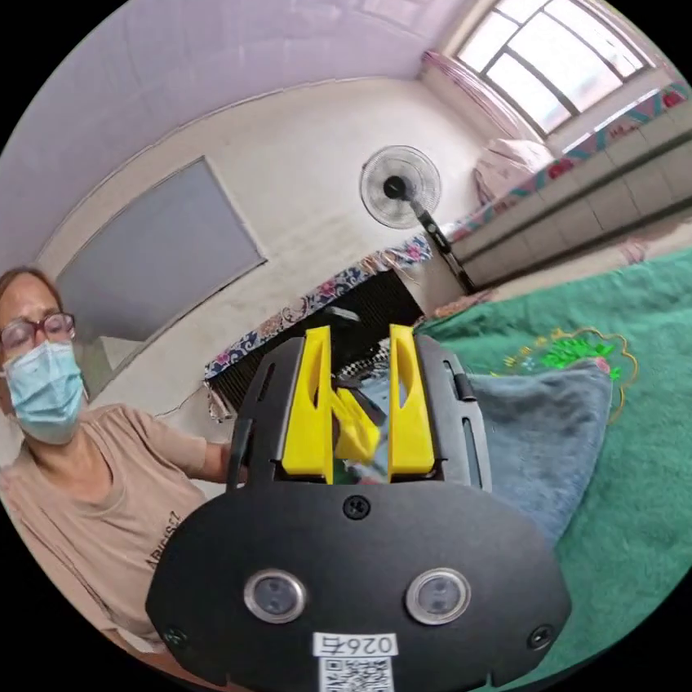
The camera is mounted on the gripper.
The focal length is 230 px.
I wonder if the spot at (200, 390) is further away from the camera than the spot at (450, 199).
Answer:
No.
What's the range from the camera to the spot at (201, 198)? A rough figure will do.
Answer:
Roughly 1.5 m.
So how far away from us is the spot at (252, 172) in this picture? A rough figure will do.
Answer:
That's 1.6 m.
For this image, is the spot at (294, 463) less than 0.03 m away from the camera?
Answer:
No.
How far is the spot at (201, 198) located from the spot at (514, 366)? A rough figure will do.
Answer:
2.3 m
